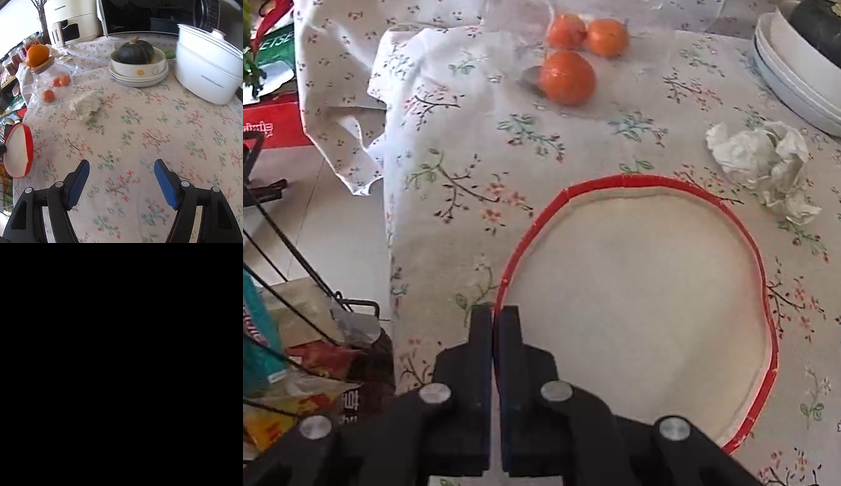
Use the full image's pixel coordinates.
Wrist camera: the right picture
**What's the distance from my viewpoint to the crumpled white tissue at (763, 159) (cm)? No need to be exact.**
23 centimeters

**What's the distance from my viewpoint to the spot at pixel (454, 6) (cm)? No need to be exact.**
37 centimeters

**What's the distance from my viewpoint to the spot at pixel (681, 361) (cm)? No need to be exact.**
13 centimeters

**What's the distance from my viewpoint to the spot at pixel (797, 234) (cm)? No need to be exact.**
24 centimeters

